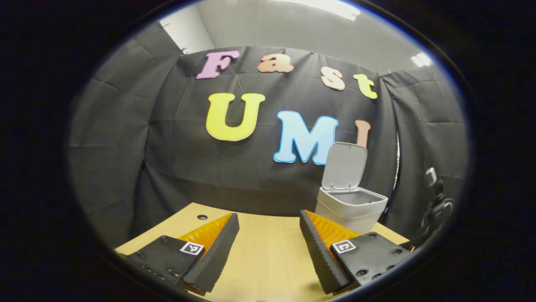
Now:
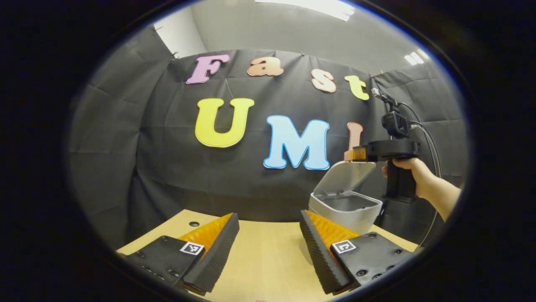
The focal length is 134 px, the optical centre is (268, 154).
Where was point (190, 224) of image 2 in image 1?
[198, 217]
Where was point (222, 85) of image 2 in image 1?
[233, 80]
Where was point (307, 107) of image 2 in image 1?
[316, 103]
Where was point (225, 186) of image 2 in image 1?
[234, 180]
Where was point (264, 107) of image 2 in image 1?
[275, 102]
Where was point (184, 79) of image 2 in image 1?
[194, 74]
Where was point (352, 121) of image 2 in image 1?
[360, 119]
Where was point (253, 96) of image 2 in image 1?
[264, 92]
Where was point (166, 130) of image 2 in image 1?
[177, 123]
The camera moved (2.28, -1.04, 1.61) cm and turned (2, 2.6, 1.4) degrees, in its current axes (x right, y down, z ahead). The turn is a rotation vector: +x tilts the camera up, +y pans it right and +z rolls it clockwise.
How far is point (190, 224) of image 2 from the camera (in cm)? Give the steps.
Match in image 1: (198, 217)
Lens distortion: too large to triangulate
Depth ≈ 54.1 cm
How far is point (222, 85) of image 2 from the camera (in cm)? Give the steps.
Match in image 1: (233, 80)
Lens distortion: too large to triangulate
Depth ≈ 76.4 cm
